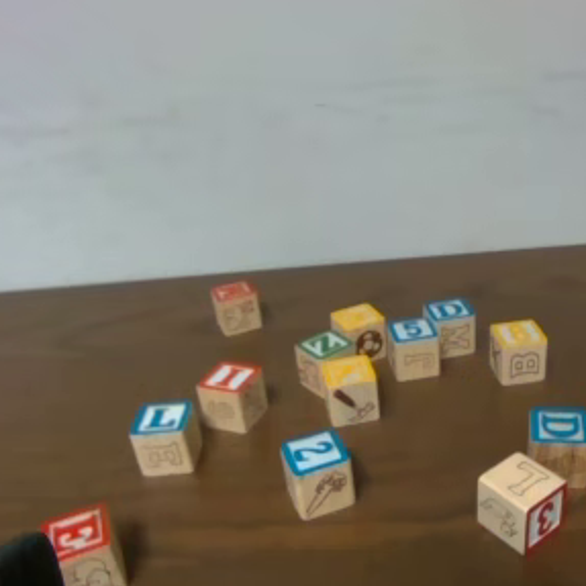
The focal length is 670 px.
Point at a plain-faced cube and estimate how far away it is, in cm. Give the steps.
Location: (521, 489)
Endpoints: (485, 474), (557, 528)
Size in pixels = √((557 - 485)² + (528 - 474)²) = 90 px
Actual size ≈ 4.4 cm
Depth = focal length · actual size / size in pixels = 670 · 4.4 / 90 = 32.8 cm
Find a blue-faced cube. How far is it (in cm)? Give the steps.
Location: (166, 427)
Endpoints: (163, 402), (169, 474)
Size in pixels = √((169 - 163)² + (474 - 402)²) = 72 px
Actual size ≈ 4.1 cm
Depth = focal length · actual size / size in pixels = 670 · 4.1 / 72 = 38.2 cm
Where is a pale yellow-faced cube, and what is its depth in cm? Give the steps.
Location: (515, 335)
Endpoints: (518, 321), (518, 382)
Size in pixels = 382 - 321 = 61 px
Actual size ≈ 4.1 cm
Depth = focal length · actual size / size in pixels = 670 · 4.1 / 61 = 45.0 cm
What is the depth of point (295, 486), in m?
0.341
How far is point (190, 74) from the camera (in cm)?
53.9
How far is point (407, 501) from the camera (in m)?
0.356
